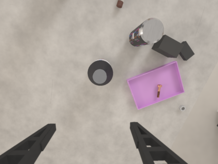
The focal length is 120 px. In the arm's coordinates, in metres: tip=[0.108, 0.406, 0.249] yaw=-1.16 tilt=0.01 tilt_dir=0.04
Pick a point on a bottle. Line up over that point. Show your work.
Bottle: pixel (100, 73)
Where the gripper would land: (100, 81)
Gap right in the image ≈ 0.001 m
Gap up in the image ≈ 0.017 m
Image right, in the arm's axes = (cos(yaw), sin(yaw)) = (cos(-1.16), sin(-1.16)) = (0.399, -0.917)
Image up, in the arm's axes = (-sin(yaw), cos(yaw)) = (0.917, 0.399)
Move = gap right × image right + gap up × image up = 0.001 × (0.399, -0.917) + 0.017 × (0.917, 0.399) = (0.016, 0.006) m
Target = tip + move = (0.108, 0.406) + (0.016, 0.006) = (0.124, 0.412) m
Length of the move = √(0.016² + 0.006²) = 0.017 m
Lined up already (within 0.02 m)? 0.017 < 0.02, so yes
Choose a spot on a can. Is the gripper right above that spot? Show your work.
Can: pixel (147, 32)
Where the gripper would land: (100, 81)
Gap right in the image ≈ 0.103 m
Gap up in the image ≈ 0.102 m
Image right, in the arm's axes = (cos(yaw), sin(yaw)) = (cos(-1.16), sin(-1.16)) = (0.399, -0.917)
Image up, in the arm's axes = (-sin(yaw), cos(yaw)) = (0.917, 0.399)
Move = gap right × image right + gap up × image up = 0.103 × (0.399, -0.917) + 0.102 × (0.917, 0.399) = (0.135, -0.054) m
Target = tip + move = (0.108, 0.406) + (0.135, -0.054) = (0.243, 0.352) m
Length of the move = √(0.135² + (-0.054)²) = 0.145 m
Lined up (within 0.02 m)? 0.145 ≥ 0.02, so no
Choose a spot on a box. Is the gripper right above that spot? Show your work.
Box: pixel (168, 46)
Where the gripper would land: (100, 81)
Gap right in the image ≈ 0.195 m
Gap up in the image ≈ 0.077 m
Image right, in the arm's axes = (cos(yaw), sin(yaw)) = (cos(-1.16), sin(-1.16)) = (0.399, -0.917)
Image up, in the arm's axes = (-sin(yaw), cos(yaw)) = (0.917, 0.399)
Move = gap right × image right + gap up × image up = 0.195 × (0.399, -0.917) + 0.077 × (0.917, 0.399) = (0.148, -0.148) m
Target = tip + move = (0.108, 0.406) + (0.148, -0.148) = (0.256, 0.258) m
Length of the move = √(0.148² + (-0.148)²) = 0.209 m
Lined up (within 0.02 m)? 0.209 ≥ 0.02, so no
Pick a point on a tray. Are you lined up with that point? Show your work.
Tray: pixel (149, 82)
Where the gripper would land: (100, 81)
Gap right in the image ≈ 0.170 m
Gap up in the image ≈ -0.039 m
Image right, in the arm's axes = (cos(yaw), sin(yaw)) = (cos(-1.16), sin(-1.16)) = (0.399, -0.917)
Image up, in the arm's axes = (-sin(yaw), cos(yaw)) = (0.917, 0.399)
Move = gap right × image right + gap up × image up = 0.170 × (0.399, -0.917) + (-0.039) × (0.917, 0.399) = (0.032, -0.171) m
Target = tip + move = (0.108, 0.406) + (0.032, -0.171) = (0.140, 0.235) m
Length of the move = √(0.032² + (-0.171)²) = 0.174 m
Lined up (within 0.02 m)? 0.174 ≥ 0.02, so no
